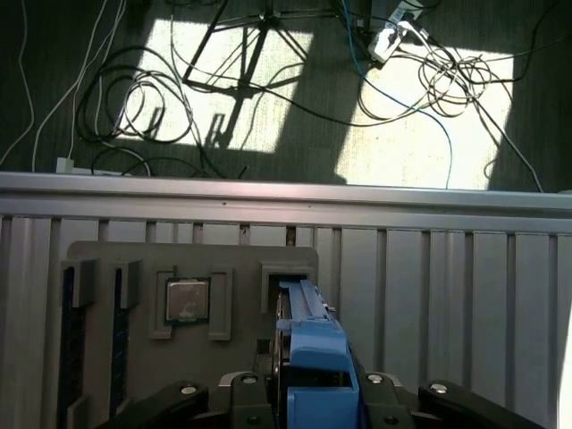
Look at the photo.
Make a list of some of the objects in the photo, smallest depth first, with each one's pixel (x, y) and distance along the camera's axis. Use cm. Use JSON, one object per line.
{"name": "white power strip", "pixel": [64, 165], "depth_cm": 111.1}
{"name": "black cable", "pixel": [113, 150], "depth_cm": 113.4}
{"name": "black cable", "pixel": [138, 78], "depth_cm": 114.6}
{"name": "black cable", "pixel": [242, 84], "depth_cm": 116.3}
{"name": "white power strip", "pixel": [385, 42], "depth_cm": 117.2}
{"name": "black metal tripod", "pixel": [272, 19], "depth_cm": 117.4}
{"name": "black cable", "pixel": [473, 75], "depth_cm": 120.3}

